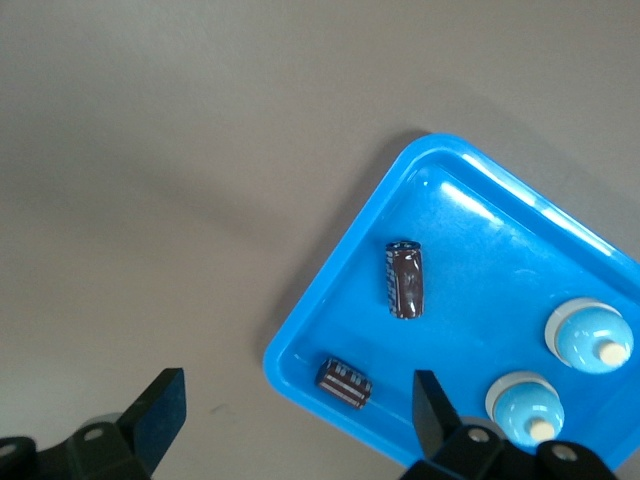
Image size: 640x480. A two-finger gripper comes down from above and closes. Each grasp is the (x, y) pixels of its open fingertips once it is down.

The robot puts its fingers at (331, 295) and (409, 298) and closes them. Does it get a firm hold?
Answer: No

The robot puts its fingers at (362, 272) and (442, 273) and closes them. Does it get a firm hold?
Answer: Yes

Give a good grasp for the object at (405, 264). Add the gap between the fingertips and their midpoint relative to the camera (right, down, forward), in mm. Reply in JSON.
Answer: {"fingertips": [[373, 278], [431, 273]], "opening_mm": 51, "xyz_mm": [69, 27, 338]}

